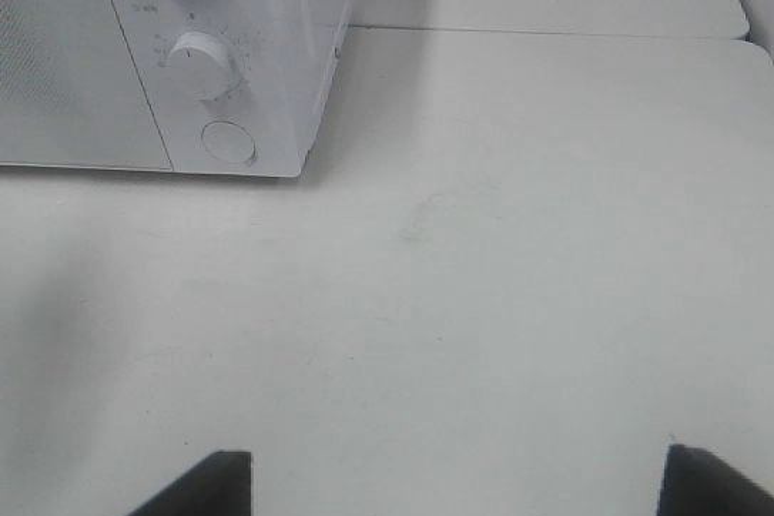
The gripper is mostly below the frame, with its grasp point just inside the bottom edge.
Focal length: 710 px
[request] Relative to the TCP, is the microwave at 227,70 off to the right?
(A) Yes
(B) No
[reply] (B) No
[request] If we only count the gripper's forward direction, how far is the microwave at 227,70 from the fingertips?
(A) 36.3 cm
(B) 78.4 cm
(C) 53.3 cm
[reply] (A) 36.3 cm
